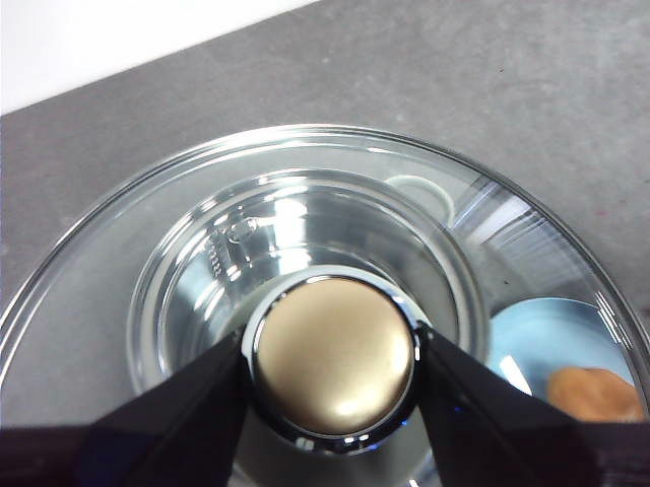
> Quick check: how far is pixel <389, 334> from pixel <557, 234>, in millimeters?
Roughly 122 millimeters.
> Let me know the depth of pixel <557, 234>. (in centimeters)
I'd say 19.6 centimeters.
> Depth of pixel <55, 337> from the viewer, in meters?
The camera is 0.435 meters from pixel <55, 337>.
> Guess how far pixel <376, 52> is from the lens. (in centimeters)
I'd estimate 67.8 centimeters.
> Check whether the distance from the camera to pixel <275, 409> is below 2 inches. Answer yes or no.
no
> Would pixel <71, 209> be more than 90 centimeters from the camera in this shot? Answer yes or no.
no
